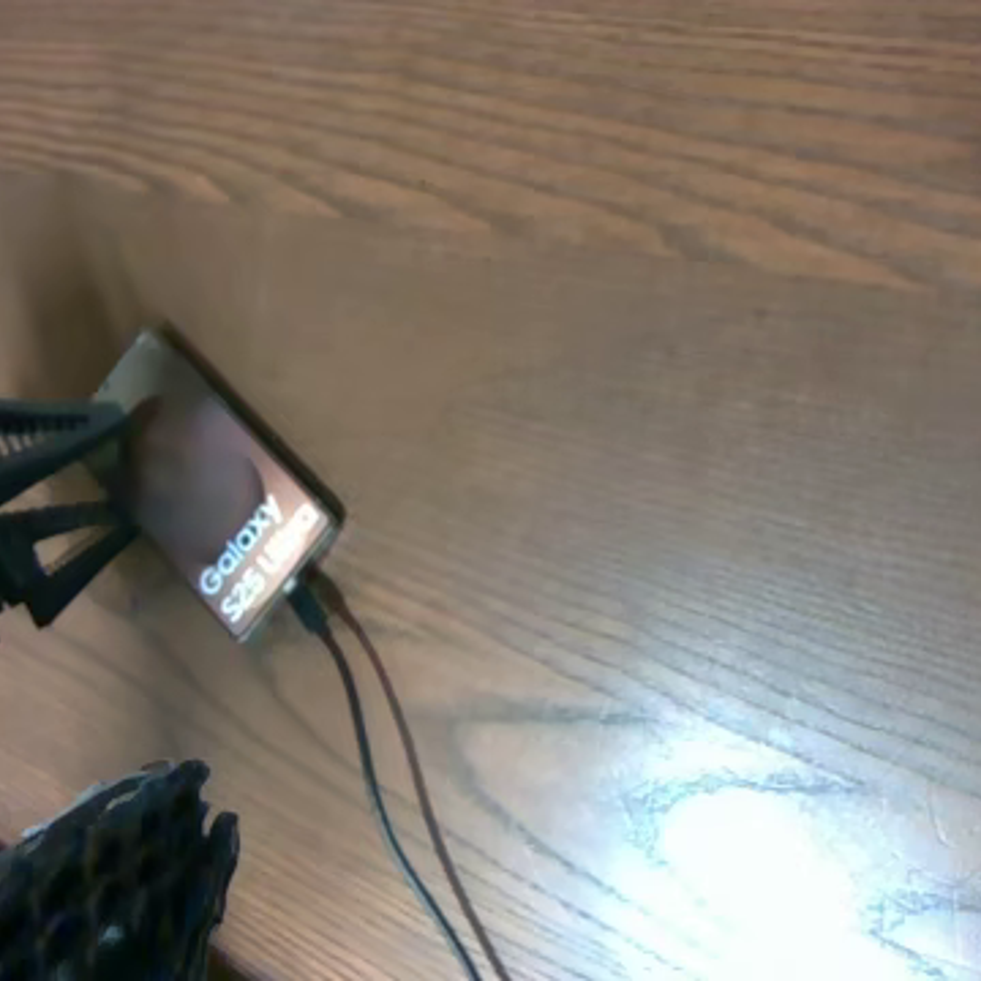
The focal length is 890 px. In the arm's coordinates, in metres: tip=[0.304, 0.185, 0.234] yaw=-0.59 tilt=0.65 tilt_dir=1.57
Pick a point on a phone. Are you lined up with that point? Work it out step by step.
Phone: at (235, 508)
Spot straight below the gripper: (877, 647)
Gap right in the picture ≈ -0.300 m
Gap up in the picture ≈ 0.056 m
Picture right, in the arm's axes = (cos(yaw), sin(yaw)) = (cos(-0.59), sin(-0.59)) = (0.831, -0.556)
Picture up, in the arm's axes = (-sin(yaw), cos(yaw)) = (0.556, 0.831)
Move = gap right × picture right + gap up × picture up = -0.300 × (0.831, -0.556) + 0.056 × (0.556, 0.831) = (-0.218, 0.213) m
New position = tip + move = (0.304, 0.185) + (-0.218, 0.213) = (0.086, 0.398) m
Length of the move = √((-0.218)² + 0.213²) = 0.305 m
Lined up (within 0.02 m)? 0.305 ≥ 0.02, so no
